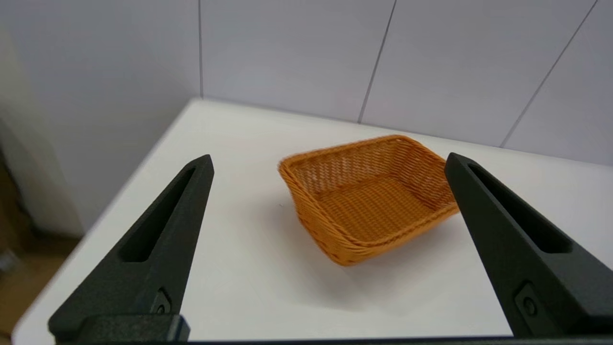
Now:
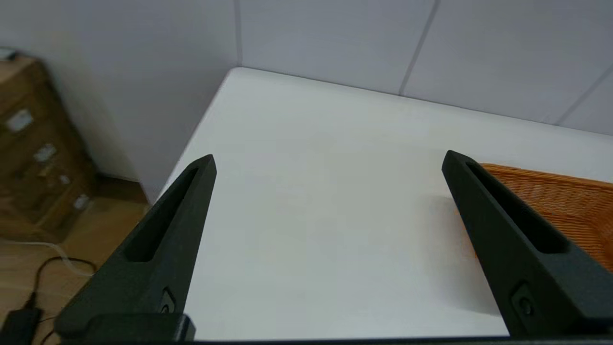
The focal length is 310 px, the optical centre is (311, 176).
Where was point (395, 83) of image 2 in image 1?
[354, 112]
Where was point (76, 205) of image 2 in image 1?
[1, 264]
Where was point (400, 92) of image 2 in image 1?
[359, 119]
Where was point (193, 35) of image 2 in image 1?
[153, 64]
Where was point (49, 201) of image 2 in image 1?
out of view
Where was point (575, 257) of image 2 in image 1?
on the gripper
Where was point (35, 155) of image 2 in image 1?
out of view
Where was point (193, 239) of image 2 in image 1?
on the gripper
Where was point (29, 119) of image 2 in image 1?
out of view
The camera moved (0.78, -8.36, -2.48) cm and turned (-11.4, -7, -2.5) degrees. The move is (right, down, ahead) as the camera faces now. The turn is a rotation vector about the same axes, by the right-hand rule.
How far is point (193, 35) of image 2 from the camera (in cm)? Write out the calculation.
In image 1: (153, 64)
Lens distortion: small
Corrected for the turn = (153, 64) rotated by (11.4, 7, 2.5) degrees = (192, -10)
Disparity in y = -10 - 35 = -45 px
Pixels from centre = -10 - 176 = -186 px
Depth = (focal length · move down - pixels from centre · move ahead) / disparity = (310 · (-8.36) - (-186) · (-2.48)) / (-45) = (-2591.6 - 461.28) / (-45) = -3052.88 / (-45) = 67.8 cm
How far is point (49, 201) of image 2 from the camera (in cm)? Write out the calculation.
In image 1: out of view, so can't triangulate
Depth by eye ≈ 105.5 cm
